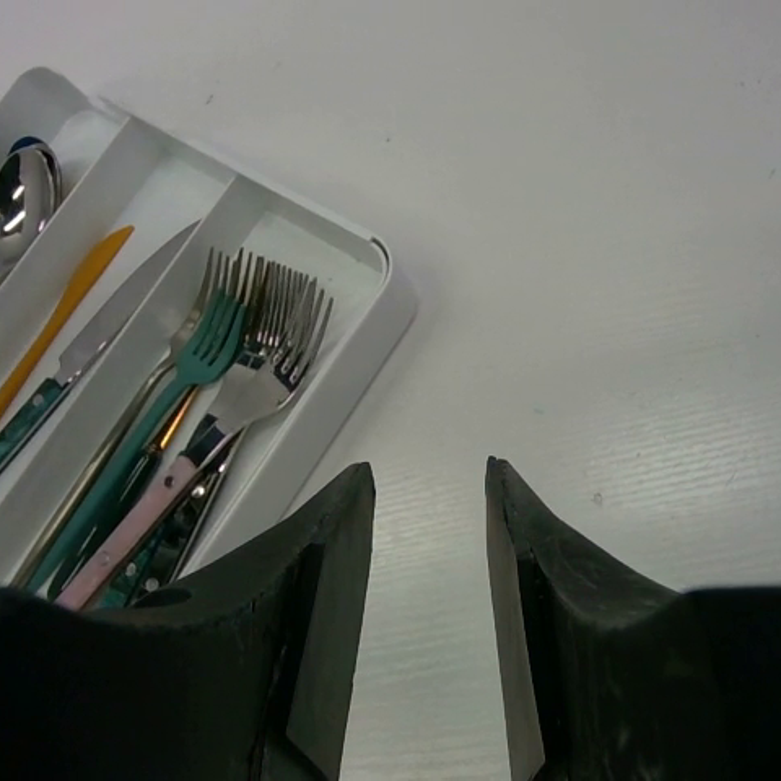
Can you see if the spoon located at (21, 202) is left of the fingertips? Yes
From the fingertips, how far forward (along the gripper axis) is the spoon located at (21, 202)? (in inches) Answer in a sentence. The forward offset of the spoon located at (21, 202) from the gripper's fingertips along the tool axis is 8.6 inches.
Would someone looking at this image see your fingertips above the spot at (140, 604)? Yes.
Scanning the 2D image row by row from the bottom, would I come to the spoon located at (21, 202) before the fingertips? No.
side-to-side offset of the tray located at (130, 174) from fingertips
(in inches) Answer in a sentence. Measured sideways from the fingers, the position of the tray is 6.6 inches left.
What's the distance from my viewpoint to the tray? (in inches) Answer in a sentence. From the viewpoint of this photo, the tray is 13.7 inches away.
